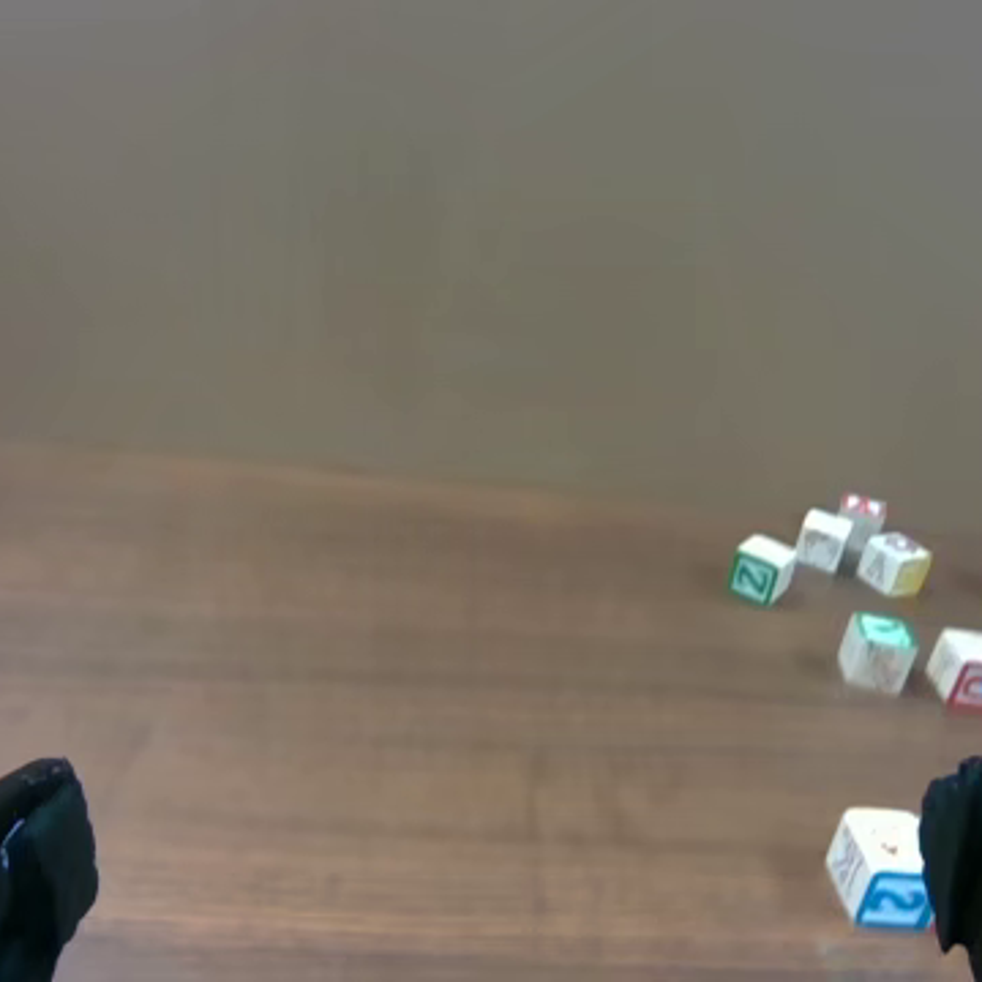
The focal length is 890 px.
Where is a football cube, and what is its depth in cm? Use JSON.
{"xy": [868, 860], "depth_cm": 32.6}
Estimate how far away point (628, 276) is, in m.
0.586
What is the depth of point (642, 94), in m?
0.538
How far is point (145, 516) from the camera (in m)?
0.527
